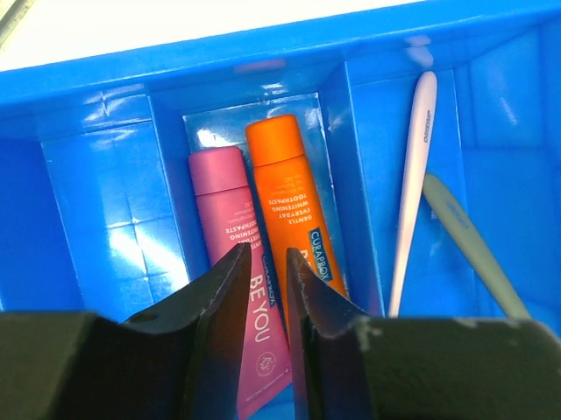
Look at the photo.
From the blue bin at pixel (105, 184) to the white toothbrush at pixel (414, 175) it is 18.5 centimetres.
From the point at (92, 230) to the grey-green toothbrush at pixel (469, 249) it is 22.0 centimetres.
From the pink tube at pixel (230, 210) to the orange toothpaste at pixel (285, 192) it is 3.1 centimetres.
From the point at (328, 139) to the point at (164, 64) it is 10.7 centimetres.
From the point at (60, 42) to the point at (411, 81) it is 20.9 centimetres.
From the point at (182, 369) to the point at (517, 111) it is 18.9 centimetres.
